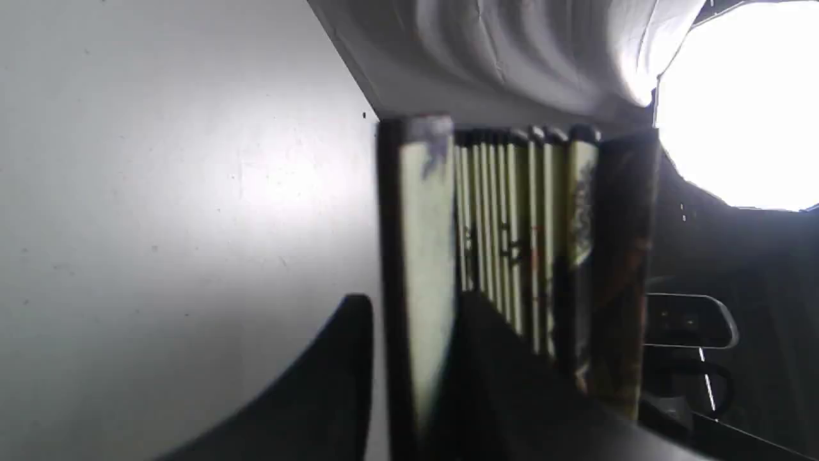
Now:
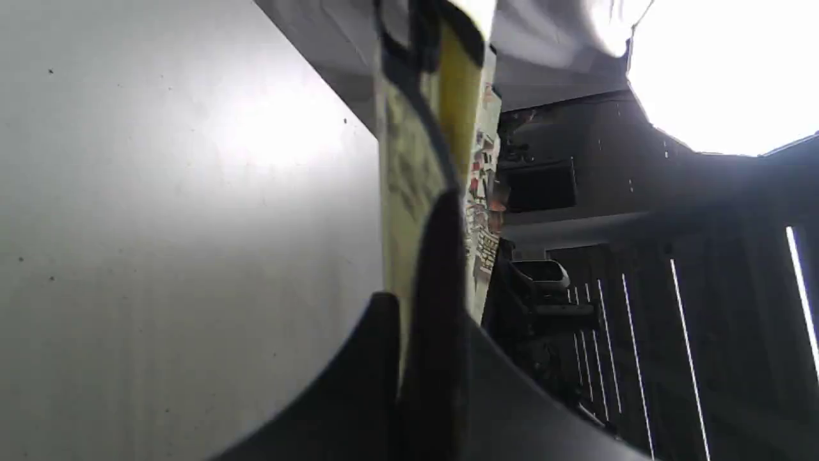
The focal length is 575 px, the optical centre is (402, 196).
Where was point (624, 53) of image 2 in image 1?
[649, 103]
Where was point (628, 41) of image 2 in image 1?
[654, 91]
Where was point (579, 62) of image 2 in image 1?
[602, 109]
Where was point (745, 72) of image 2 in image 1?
[782, 122]
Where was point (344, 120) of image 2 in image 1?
[363, 115]
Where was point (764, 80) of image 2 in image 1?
[802, 131]
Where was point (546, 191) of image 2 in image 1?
hidden
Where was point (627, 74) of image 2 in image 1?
[653, 125]
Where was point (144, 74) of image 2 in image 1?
out of view
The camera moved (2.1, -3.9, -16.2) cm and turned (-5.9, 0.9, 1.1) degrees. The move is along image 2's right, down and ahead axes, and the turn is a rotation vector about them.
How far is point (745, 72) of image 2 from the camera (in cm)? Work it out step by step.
Same point in image 1: (782, 122)
Lens distortion: small
Without the rotation = (782, 122) rotated by (5.9, -0.9, -1.1) degrees = (774, 55)
Disparity in x = 774 - 745 = 29 px
Pixels from centre = 774 - 402 = 372 px
Depth = (focal length * move right - pixels from centre * move ahead) / disparity = (575 * 2.1 - 372 * (-16.2)) / 29 = (1207.5 - (-6026.4)) / 29 = 7233.9 / 29 = 249.4 cm
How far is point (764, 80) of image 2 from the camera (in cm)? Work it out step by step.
Same point in image 1: (802, 131)
Lens distortion: small
Without the rotation = (802, 131) rotated by (5.9, -0.9, -1.1) degrees = (794, 63)
Disparity in x = 794 - 764 = 30 px
Pixels from centre = 794 - 402 = 392 px
Depth = (focal length * move right - pixels from centre * move ahead) / disparity = (575 * 2.1 - 392 * (-16.2)) / 30 = (1207.5 - (-6350.4)) / 30 = 7557.9 / 30 = 251.9 cm
